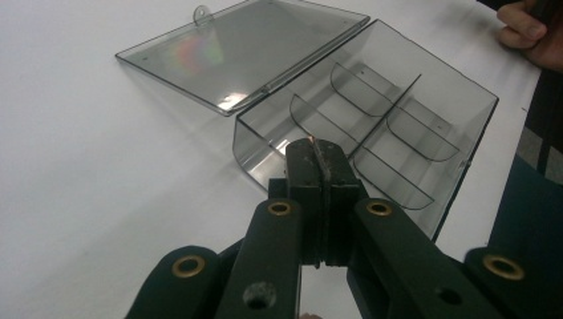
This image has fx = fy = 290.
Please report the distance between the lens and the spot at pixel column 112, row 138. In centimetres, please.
18.6 centimetres.
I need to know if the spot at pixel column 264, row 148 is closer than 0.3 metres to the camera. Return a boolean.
True
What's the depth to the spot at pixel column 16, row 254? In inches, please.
5.6 inches.
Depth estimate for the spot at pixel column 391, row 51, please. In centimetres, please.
26.5 centimetres.
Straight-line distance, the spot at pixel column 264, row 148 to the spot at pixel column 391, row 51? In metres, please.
0.177 metres.
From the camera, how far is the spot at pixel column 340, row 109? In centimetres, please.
24.7 centimetres.
